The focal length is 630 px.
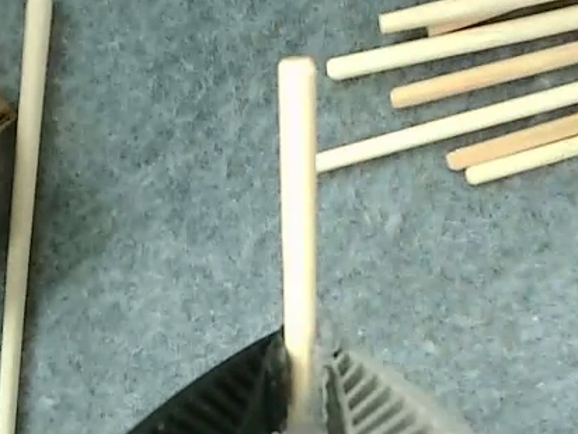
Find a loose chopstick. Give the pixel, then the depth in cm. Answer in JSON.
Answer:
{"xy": [20, 198], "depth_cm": 18.5}

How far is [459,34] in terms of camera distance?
0.16 m

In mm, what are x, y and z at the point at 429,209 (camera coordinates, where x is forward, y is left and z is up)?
(185, -42, 2)

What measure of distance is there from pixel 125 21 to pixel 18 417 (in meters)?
0.14

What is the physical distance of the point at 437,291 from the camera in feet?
0.64

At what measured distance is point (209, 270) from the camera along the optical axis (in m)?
0.20

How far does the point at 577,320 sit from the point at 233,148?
0.12 m

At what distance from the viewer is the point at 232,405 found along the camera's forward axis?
0.346 ft

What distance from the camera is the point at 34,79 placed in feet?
0.56

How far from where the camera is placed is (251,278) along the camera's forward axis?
0.20 m

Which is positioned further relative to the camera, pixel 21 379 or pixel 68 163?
pixel 21 379

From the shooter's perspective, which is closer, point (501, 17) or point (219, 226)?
point (501, 17)

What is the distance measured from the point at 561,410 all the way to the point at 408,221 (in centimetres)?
9.1

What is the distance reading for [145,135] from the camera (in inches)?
7.11

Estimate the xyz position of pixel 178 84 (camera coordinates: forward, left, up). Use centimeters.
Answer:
(17.4, 2.9, 3.5)

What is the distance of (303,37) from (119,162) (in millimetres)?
63

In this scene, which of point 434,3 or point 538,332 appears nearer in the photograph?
point 434,3

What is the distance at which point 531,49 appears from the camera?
16.4cm
